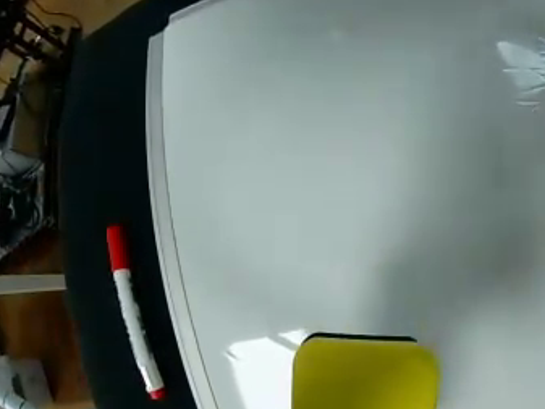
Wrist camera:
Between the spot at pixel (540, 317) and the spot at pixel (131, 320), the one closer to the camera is the spot at pixel (540, 317).
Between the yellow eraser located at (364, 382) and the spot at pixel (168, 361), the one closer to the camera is the yellow eraser located at (364, 382).
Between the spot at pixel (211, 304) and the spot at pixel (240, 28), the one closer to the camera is the spot at pixel (211, 304).
